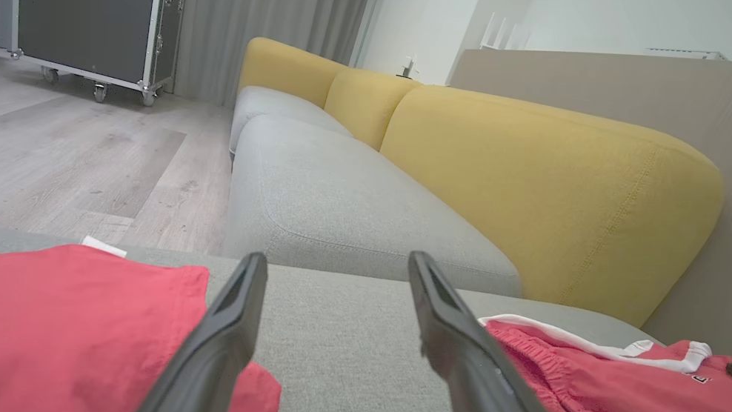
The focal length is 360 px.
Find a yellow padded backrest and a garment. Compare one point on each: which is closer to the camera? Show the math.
Yellow padded backrest: pixel (590, 193), depth ~ 68.9 cm
Garment: pixel (20, 343), depth ~ 13.8 cm
Compare the depths: 13.8 < 68.9
Answer: garment
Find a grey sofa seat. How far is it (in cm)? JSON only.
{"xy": [330, 210], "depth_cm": 63.7}
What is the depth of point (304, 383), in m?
0.232
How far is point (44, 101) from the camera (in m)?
1.806
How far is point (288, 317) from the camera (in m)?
0.293
